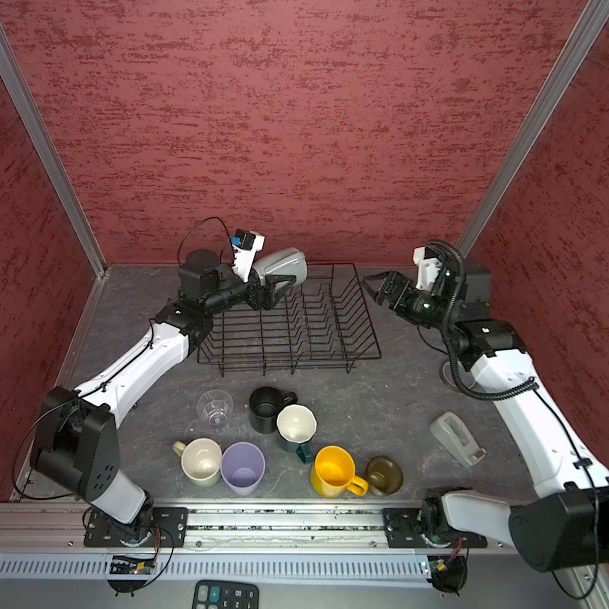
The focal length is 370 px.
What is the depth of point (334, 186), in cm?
102.8
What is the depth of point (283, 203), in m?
1.073
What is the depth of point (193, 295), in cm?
62.3
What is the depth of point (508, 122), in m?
0.908
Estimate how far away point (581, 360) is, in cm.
77.5
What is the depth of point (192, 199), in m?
1.070
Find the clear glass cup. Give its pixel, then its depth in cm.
(215, 408), 91.5 cm
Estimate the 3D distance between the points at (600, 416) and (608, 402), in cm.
4.0
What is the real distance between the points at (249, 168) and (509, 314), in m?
0.804
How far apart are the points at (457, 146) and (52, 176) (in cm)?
107.2
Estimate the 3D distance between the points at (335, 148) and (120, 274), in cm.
77.3
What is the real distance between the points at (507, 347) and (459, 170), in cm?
67.8
